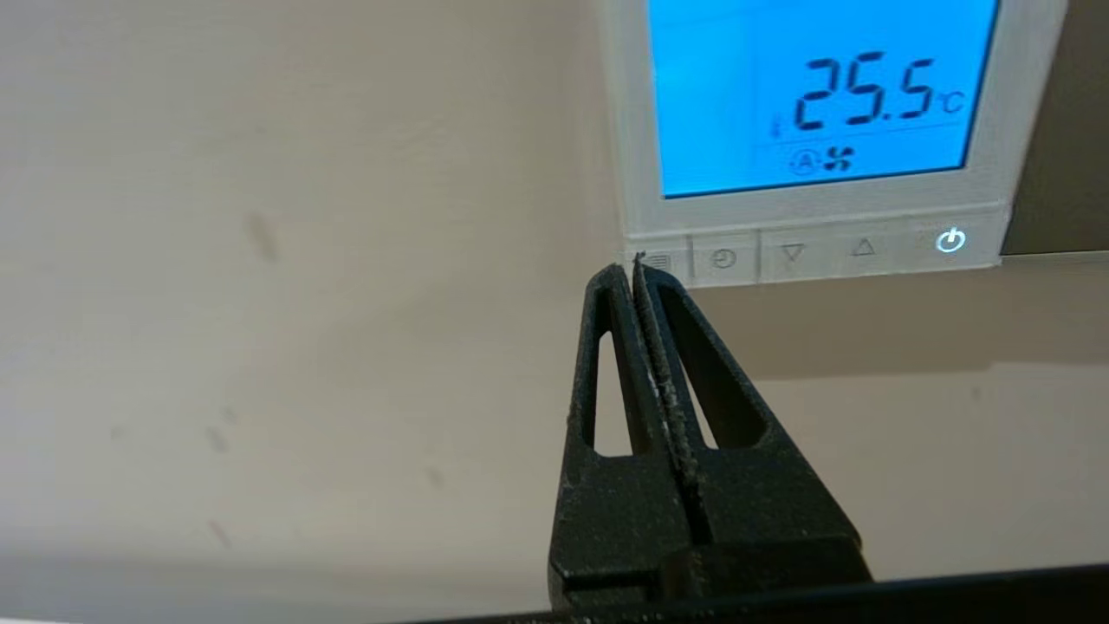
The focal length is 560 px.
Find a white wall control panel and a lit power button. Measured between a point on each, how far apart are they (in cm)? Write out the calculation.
White wall control panel: pixel (814, 206), depth ~ 12.1 cm
Lit power button: pixel (951, 240), depth ~ 11.9 cm
Difference in the image plane ~ 3.0 cm
Depth difference = 12.1 - 11.9 = 0.2 cm
Straight-line distance = sqrt(difference in the image plane**2 + depth difference**2) = sqrt(3.0**2 + 0.2**2) = 3.0 cm
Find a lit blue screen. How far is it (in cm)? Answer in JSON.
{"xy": [736, 113], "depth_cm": 11.4}
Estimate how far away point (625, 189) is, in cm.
12.6
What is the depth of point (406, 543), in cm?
23.3
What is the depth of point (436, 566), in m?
0.238
